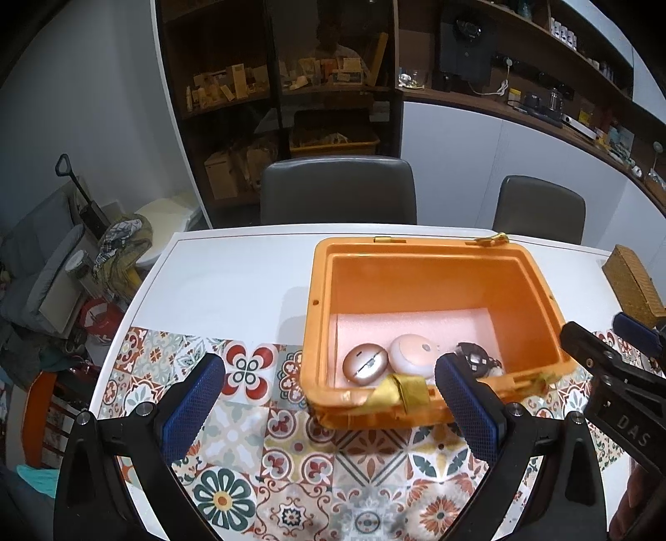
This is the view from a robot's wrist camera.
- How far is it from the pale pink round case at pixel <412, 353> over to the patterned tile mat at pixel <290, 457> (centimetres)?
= 20.1
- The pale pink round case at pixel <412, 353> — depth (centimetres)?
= 29.3
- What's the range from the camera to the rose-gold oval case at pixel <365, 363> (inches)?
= 12.0
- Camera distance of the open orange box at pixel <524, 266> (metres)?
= 0.273
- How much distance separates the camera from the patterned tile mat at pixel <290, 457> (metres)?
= 0.264
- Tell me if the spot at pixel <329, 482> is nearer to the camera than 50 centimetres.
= yes
